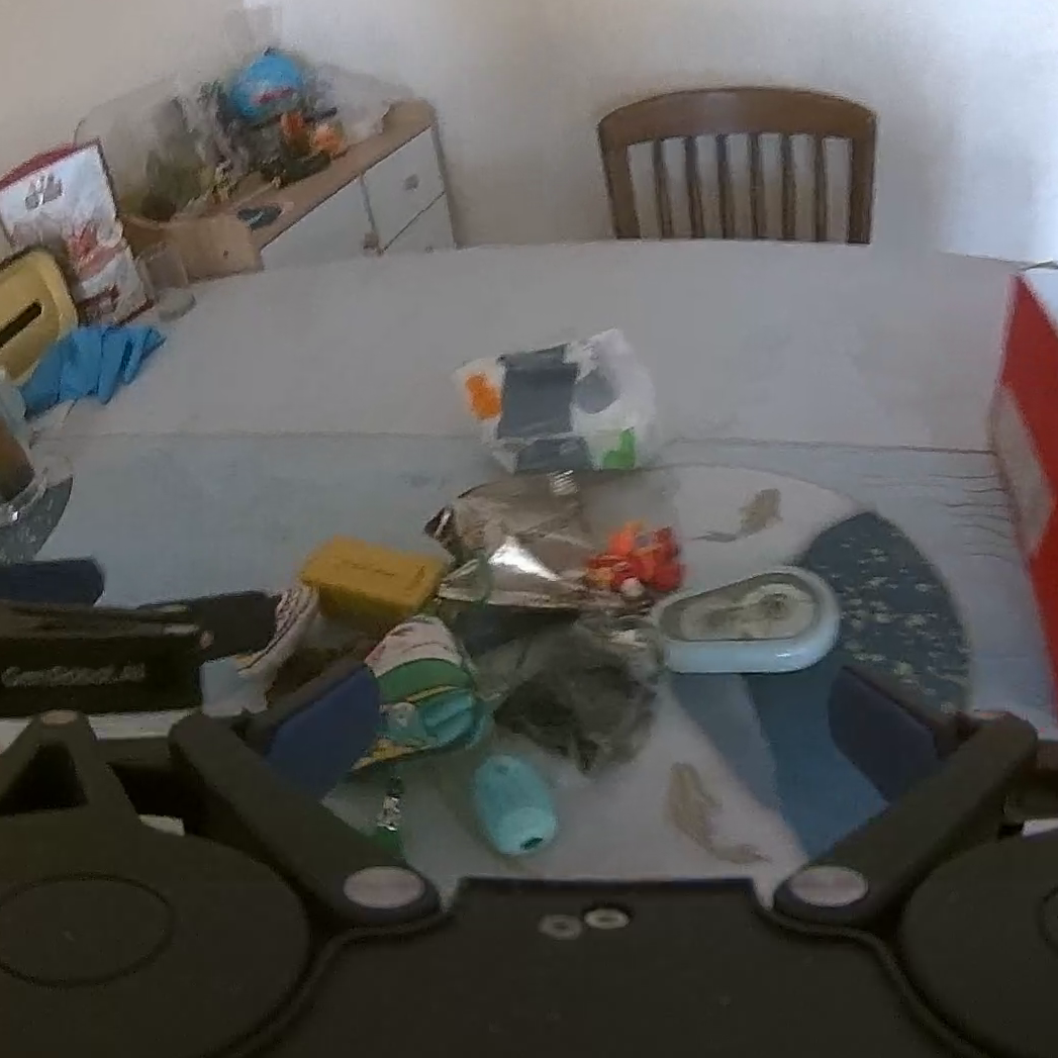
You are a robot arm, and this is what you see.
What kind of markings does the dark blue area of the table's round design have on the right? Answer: Small pale flecks
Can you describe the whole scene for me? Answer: A dark gripper reaches over a table holding a jumble of small items, including a yellow block, crumpled wrappers, a teal rounded object and a pale blue oval case. A wooden chair stands at the far side of the table. In the back left corner there is a cabinet with drawers and assorted things piled on top.
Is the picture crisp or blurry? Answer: Rather blurry and smeared
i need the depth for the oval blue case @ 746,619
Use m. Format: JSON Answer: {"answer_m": 0.310}
